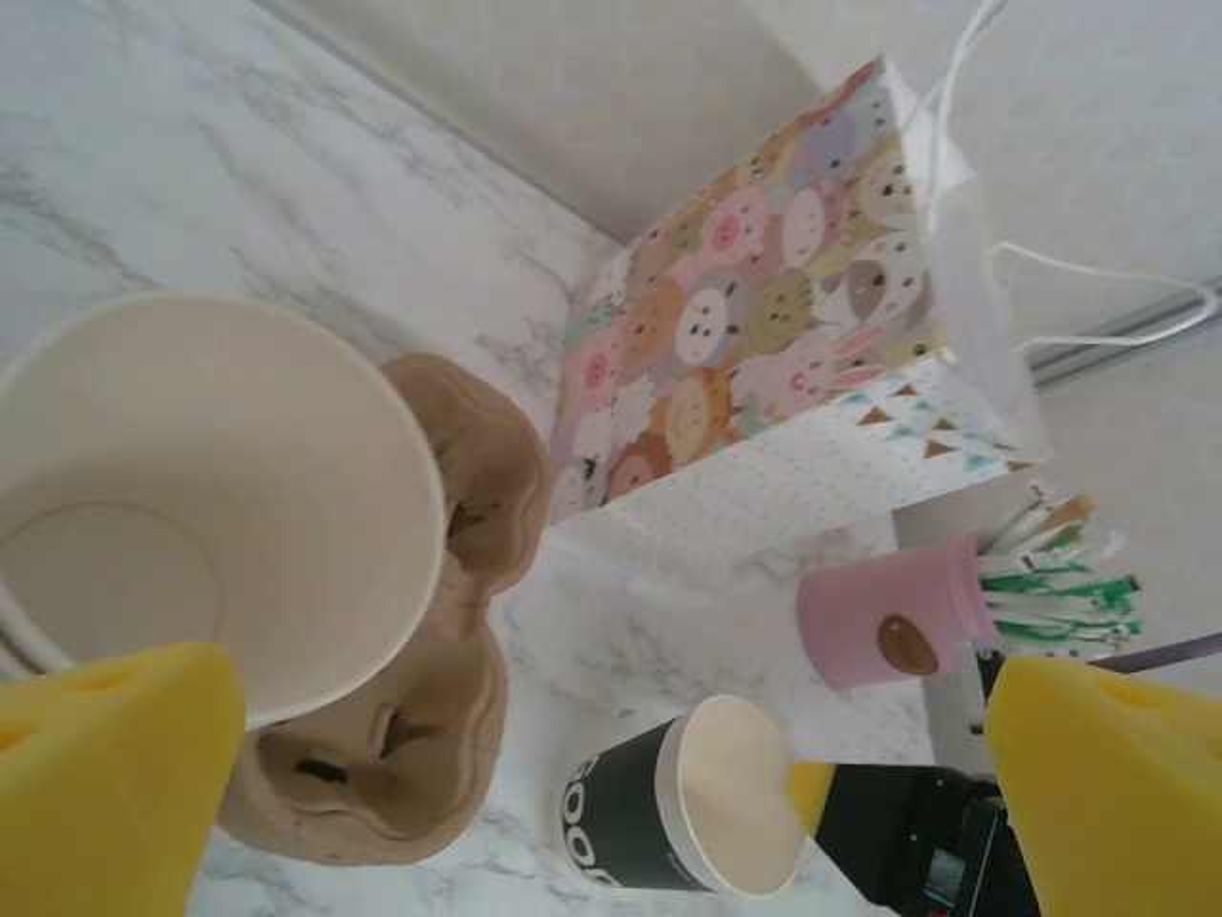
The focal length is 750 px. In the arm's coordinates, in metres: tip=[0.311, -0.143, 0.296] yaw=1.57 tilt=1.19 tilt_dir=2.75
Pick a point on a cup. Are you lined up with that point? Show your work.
Cup: at (680, 810)
Spot straight below the gripper: (92, 799)
Gap right in the image: about 0.197 m
Gap up in the image: about 0.004 m
Image right, in the arm's axes = (cos(yaw), sin(yaw)) = (cos(1.57), sin(1.57)) = (0.001, 1.000)
Image up, in the arm's axes = (-sin(yaw), cos(yaw)) = (-1.000, 0.001)
Move = gap right * image right + gap up * image up = 0.197 * (0.001, 1.000) + 0.004 * (-1.000, 0.001) = (-0.004, 0.197) m
Target = tip + move = (0.311, -0.143) + (-0.004, 0.197) = (0.307, 0.054) m
Distance to move = sqrt((-0.004)^2 + 0.197^2) = 0.197 m
Lined up (within 0.02 m)? 0.197 >= 0.02, so no
